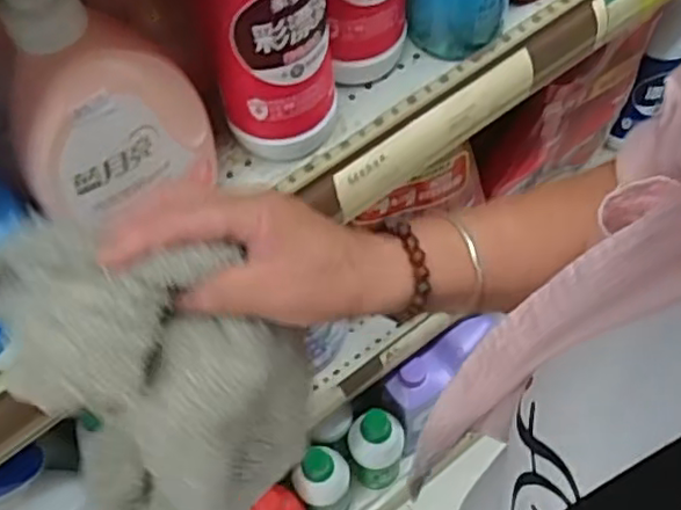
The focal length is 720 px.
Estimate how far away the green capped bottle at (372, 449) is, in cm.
99.3
